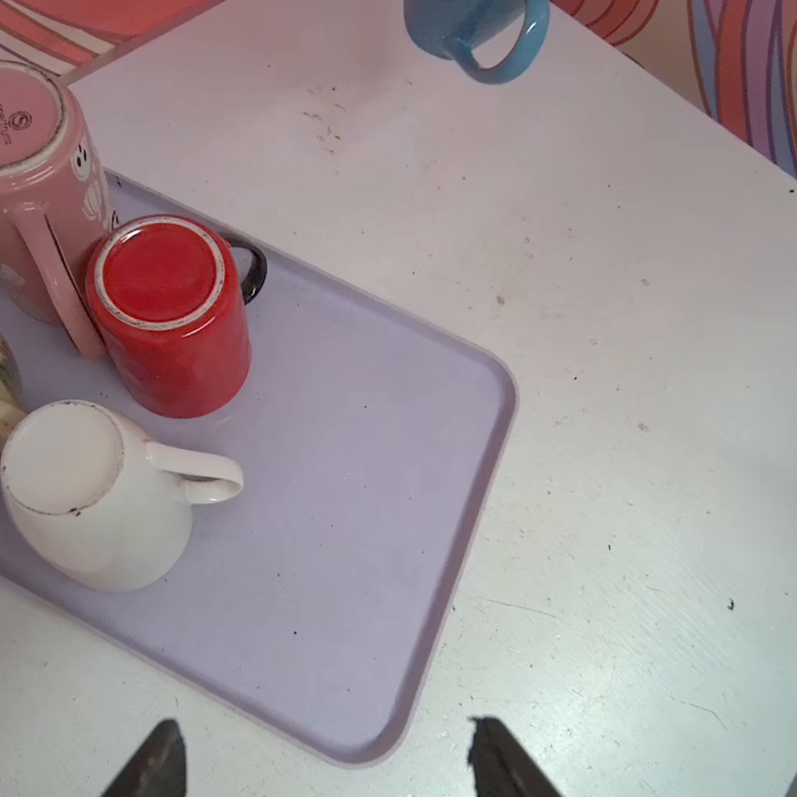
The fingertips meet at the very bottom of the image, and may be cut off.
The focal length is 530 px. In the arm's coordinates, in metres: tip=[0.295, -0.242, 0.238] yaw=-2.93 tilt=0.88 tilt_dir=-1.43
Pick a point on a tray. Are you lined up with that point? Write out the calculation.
Tray: pixel (296, 613)
Where the gripper would land, going straight down: (291, 718)
Gap right in the picture ≈ 0.002 m
Gap up in the picture ≈ 0.053 m
Picture right, in the arm's axes = (cos(yaw), sin(yaw)) = (cos(-2.93), sin(-2.93)) = (-0.978, -0.210)
Picture up, in the arm's axes = (-sin(yaw), cos(yaw)) = (0.210, -0.978)
Move = gap right × picture right + gap up × picture up = 0.002 × (-0.978, -0.210) + 0.053 × (0.210, -0.978) = (0.009, -0.052) m
Target = tip + move = (0.295, -0.242) + (0.009, -0.052) = (0.304, -0.294) m
Distance to move = √(0.009² + (-0.052)²) = 0.053 m
Lined up (within 0.02 m)? 0.053 ≥ 0.02, so no
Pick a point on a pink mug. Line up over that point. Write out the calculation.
Pink mug: pixel (1, 143)
Where the gripper would land, going straight down: (291, 718)
Gap right in the picture ≈ -0.159 m
Gap up in the picture ≈ 0.257 m
Picture right, in the arm's axes = (cos(yaw), sin(yaw)) = (cos(-2.93), sin(-2.93)) = (-0.978, -0.210)
Picture up, in the arm's axes = (-sin(yaw), cos(yaw)) = (0.210, -0.978)
Move = gap right × picture right + gap up × picture up = -0.159 × (-0.978, -0.210) + 0.257 × (0.210, -0.978) = (0.209, -0.218) m
Target = tip + move = (0.295, -0.242) + (0.209, -0.218) = (0.504, -0.460) m
Distance to move = √(0.209² + (-0.218)²) = 0.302 m
Lined up before the move (within 0.02 m)? 0.302 ≥ 0.02, so no
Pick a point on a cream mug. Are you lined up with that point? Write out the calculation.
Cream mug: pixel (101, 492)
Where the gripper would land, going straight down: (291, 718)
Gap right in the picture ≈ -0.087 m
Gap up in the picture ≈ 0.086 m
Picture right, in the arm's axes = (cos(yaw), sin(yaw)) = (cos(-2.93), sin(-2.93)) = (-0.978, -0.210)
Picture up, in the arm's axes = (-sin(yaw), cos(yaw)) = (0.210, -0.978)
Move = gap right × picture right + gap up × picture up = -0.087 × (-0.978, -0.210) + 0.086 × (0.210, -0.978) = (0.103, -0.066) m
Target = tip + move = (0.295, -0.242) + (0.103, -0.066) = (0.398, -0.308) m
Distance to move = √(0.103² + (-0.066)²) = 0.122 m
Lined up (within 0.02 m)? 0.122 ≥ 0.02, so no
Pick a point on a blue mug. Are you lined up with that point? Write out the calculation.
Blue mug: pixel (454, 18)
Where the gripper would land, going straight down: (291, 718)
Gap right in the picture ≈ 0.085 m
Gap up in the picture ≈ 0.353 m
Picture right, in the arm's axes = (cos(yaw), sin(yaw)) = (cos(-2.93), sin(-2.93)) = (-0.978, -0.210)
Picture up, in the arm's axes = (-sin(yaw), cos(yaw)) = (0.210, -0.978)
Move = gap right × picture right + gap up × picture up = 0.085 × (-0.978, -0.210) + 0.353 × (0.210, -0.978) = (-0.009, -0.363) m
Target = tip + move = (0.295, -0.242) + (-0.009, -0.363) = (0.286, -0.605) m
Distance to move = √((-0.009)² + (-0.363)²) = 0.363 m
Lined up (within 0.02 m)? 0.363 ≥ 0.02, so no
